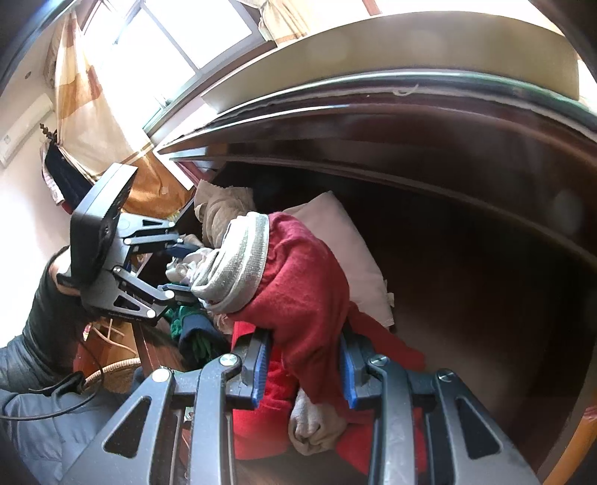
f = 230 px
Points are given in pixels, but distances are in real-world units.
Determine the distance from the point at column 144, row 153 to the point at column 284, row 264. Use a full sentence.
=> Measured in 3D, the distance from the point at column 144, row 153 to the point at column 284, row 264 is 1.941 metres.
Given the point at column 144, row 153 and the point at column 345, row 352, return the one closer to the camera. Use a full sentence.
=> When the point at column 144, row 153 and the point at column 345, row 352 are compared by distance to the camera, the closer is the point at column 345, row 352.
I want to know how far the point at column 284, row 264 is from the camera. Use a full sentence.
=> In this image, the depth of the point at column 284, row 264 is roughly 0.085 metres.
Estimate depth: the point at column 303, row 326. Use a full sentence.
=> The range from the camera to the point at column 303, row 326 is 0.082 metres.
am i right that the point at column 157, row 133 is further from camera than the point at column 247, row 378
=> yes
